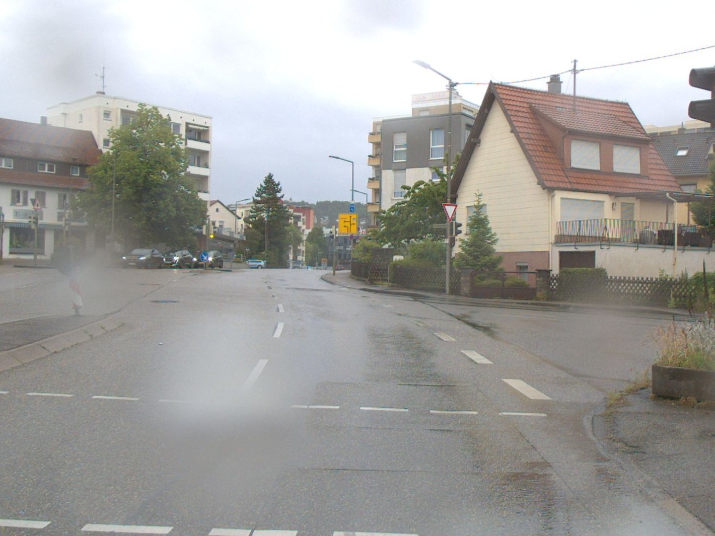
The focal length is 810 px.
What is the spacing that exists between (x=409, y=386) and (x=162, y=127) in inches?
2773

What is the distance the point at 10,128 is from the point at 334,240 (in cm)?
4309

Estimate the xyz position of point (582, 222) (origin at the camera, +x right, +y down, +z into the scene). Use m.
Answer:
(9.59, -1.87, 34.08)

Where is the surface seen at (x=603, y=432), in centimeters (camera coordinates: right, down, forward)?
(219, 140, 713)

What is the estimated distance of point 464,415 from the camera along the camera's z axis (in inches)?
317

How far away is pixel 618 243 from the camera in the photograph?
30.9 meters

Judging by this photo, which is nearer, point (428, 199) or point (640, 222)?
point (640, 222)

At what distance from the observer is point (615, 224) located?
3485 cm

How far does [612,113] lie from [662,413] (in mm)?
33896

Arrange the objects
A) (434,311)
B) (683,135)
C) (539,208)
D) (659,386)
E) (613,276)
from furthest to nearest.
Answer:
(683,135) > (539,208) > (613,276) > (434,311) > (659,386)

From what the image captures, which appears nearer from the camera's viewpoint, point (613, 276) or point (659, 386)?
point (659, 386)

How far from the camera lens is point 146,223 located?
73.4m

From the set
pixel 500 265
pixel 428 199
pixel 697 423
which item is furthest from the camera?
pixel 428 199

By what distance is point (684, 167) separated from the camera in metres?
53.7

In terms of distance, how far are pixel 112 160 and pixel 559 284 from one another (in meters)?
54.5

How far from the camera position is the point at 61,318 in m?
15.7

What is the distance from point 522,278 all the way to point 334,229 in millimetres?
21027

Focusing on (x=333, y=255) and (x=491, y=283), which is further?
(x=333, y=255)

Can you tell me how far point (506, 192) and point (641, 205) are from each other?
19.8 feet

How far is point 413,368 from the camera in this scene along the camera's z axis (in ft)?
37.2

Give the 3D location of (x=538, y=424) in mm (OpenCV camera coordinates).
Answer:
(1720, 1413, 7647)

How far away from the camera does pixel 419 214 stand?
42953mm

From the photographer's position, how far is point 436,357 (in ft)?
40.7
